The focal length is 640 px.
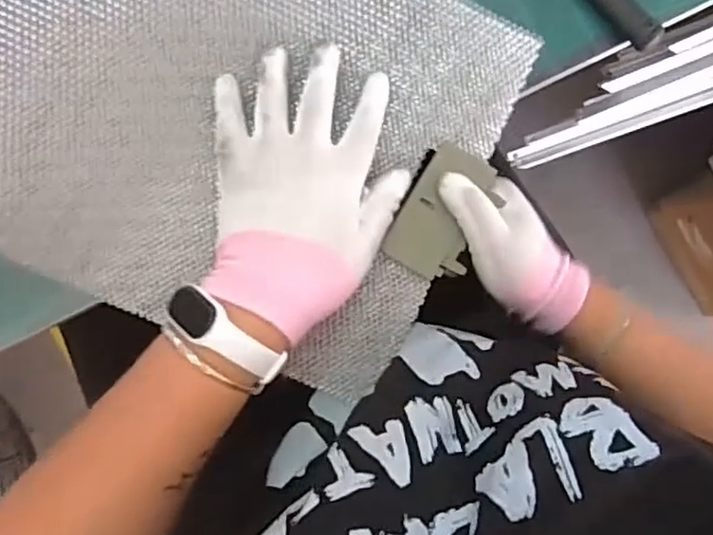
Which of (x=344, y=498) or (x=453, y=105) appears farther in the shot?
(x=453, y=105)

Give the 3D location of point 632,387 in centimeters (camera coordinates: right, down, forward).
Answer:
(18.5, 7.9, 41.3)

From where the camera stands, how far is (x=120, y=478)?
0.35 m

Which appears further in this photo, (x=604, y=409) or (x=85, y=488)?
(x=85, y=488)

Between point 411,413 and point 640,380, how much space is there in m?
0.17

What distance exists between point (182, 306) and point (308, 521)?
0.14 m

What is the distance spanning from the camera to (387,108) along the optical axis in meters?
0.42

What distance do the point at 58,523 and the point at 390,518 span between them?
16.9cm

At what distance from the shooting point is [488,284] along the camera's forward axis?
1.373ft

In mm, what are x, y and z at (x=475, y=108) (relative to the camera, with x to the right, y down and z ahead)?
(83, -108, 423)

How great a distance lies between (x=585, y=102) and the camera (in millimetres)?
630

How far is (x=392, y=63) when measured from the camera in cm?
42.4

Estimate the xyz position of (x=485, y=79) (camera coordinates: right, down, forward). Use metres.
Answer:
(0.090, -0.128, 0.422)

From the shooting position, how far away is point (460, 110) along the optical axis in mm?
424

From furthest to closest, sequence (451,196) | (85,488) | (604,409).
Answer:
1. (451,196)
2. (85,488)
3. (604,409)

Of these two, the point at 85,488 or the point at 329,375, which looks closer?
the point at 85,488

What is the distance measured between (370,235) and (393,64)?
0.12m

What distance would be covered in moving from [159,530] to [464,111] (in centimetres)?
30.5

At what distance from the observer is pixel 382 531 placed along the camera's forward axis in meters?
0.28

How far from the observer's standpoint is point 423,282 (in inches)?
16.81

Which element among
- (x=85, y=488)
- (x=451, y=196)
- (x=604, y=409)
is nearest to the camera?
(x=604, y=409)

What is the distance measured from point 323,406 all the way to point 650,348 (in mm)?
221

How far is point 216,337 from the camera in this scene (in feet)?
1.15
